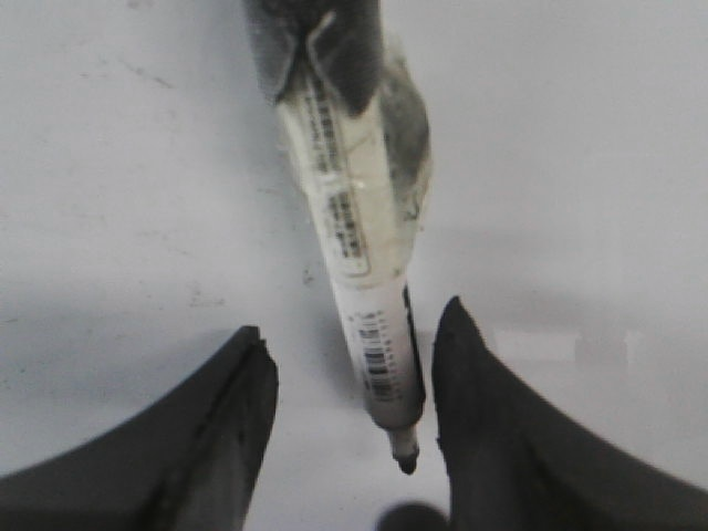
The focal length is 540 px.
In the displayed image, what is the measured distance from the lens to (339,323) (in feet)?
0.440

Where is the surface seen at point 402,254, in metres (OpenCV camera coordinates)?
(0.009, 0.003, 0.101)

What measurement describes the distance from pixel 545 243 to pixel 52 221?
0.110 metres

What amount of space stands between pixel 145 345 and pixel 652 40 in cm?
13.0

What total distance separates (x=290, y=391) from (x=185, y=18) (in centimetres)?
9.2

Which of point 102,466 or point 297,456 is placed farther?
point 297,456

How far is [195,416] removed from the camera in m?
0.084

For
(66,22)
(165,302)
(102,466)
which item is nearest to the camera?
(102,466)

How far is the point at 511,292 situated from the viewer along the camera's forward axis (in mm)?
129

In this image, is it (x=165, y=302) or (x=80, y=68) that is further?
(x=165, y=302)

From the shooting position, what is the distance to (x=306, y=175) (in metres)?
0.089

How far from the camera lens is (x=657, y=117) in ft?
0.362

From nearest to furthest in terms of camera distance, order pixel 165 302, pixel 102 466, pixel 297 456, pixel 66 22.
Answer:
1. pixel 102 466
2. pixel 66 22
3. pixel 165 302
4. pixel 297 456

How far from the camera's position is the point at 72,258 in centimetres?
12.4

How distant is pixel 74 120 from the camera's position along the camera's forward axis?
110 millimetres

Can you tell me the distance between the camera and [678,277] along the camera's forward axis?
128 millimetres

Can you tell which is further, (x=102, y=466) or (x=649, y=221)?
(x=649, y=221)

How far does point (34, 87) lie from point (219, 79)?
36 millimetres

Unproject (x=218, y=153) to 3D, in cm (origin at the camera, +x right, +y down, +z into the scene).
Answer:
(-2.8, -1.8, 11.3)

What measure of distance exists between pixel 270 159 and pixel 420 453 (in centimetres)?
9.4

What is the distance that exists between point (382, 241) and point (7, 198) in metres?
0.083

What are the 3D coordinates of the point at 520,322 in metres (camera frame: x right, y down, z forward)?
(0.041, 0.020, 0.133)

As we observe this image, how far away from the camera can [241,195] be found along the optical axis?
0.118m
